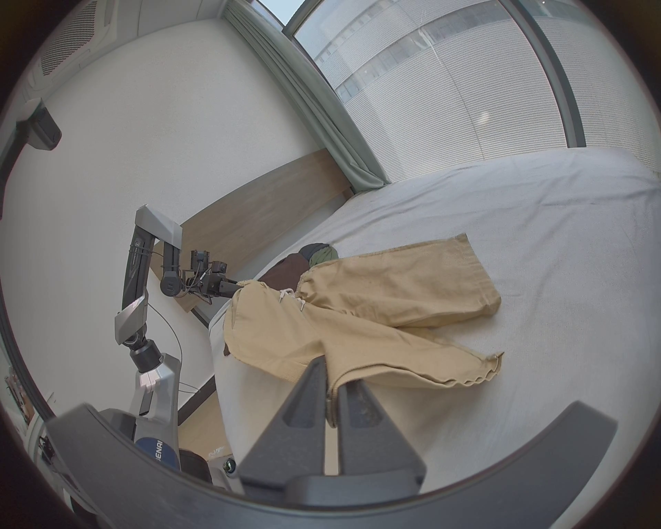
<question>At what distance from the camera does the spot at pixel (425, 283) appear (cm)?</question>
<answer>About 30.7 centimetres.</answer>
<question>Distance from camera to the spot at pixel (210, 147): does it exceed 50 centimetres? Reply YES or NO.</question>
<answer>YES</answer>
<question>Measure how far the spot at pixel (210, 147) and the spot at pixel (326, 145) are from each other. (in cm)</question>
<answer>Somewhere around 82.3 centimetres.</answer>
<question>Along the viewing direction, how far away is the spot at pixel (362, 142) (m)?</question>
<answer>Maybe 1.113 metres.</answer>
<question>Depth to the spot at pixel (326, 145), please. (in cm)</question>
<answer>Depth: 120.4 centimetres.</answer>
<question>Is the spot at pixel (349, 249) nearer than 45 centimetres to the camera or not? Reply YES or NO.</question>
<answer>NO</answer>
